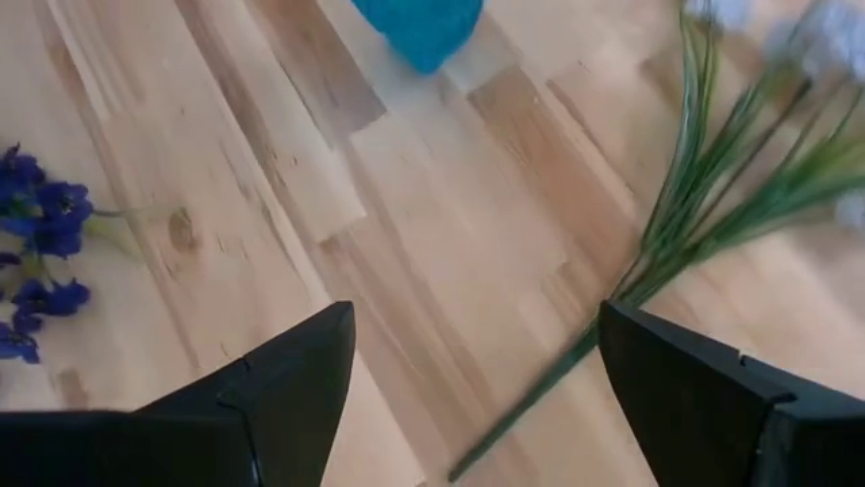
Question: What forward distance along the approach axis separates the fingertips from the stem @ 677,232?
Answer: Looks like 12.6cm.

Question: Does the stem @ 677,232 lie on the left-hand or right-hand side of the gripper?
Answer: Right, no doubt.

